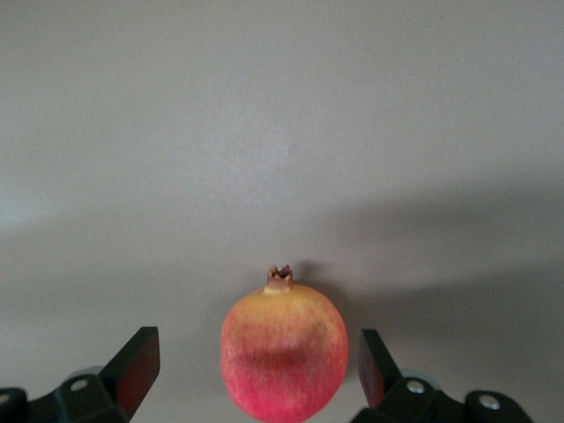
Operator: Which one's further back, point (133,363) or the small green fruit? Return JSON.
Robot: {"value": null}
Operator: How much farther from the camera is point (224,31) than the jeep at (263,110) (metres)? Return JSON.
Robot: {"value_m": null}
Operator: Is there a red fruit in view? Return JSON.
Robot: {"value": true}
